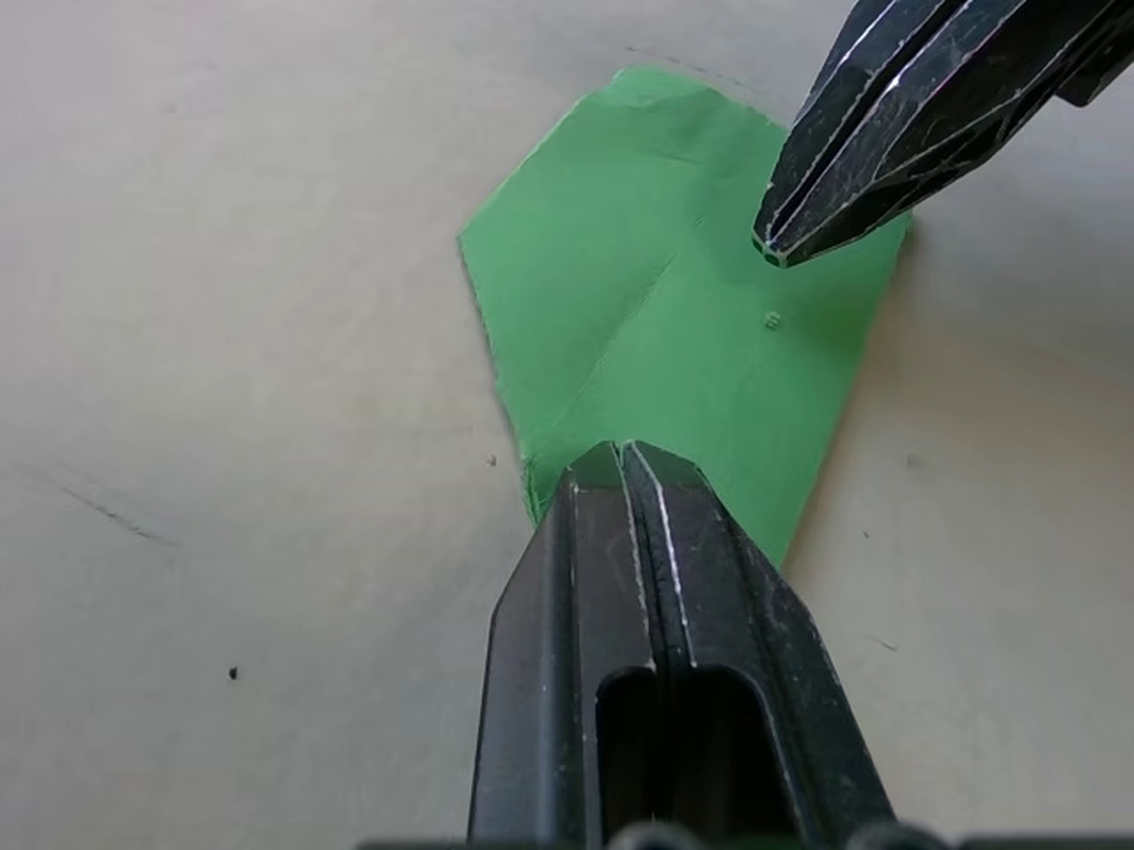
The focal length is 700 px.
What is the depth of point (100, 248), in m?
0.108
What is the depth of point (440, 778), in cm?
7.7
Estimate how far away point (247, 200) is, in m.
0.118
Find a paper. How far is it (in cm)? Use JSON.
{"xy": [640, 323], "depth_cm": 11.7}
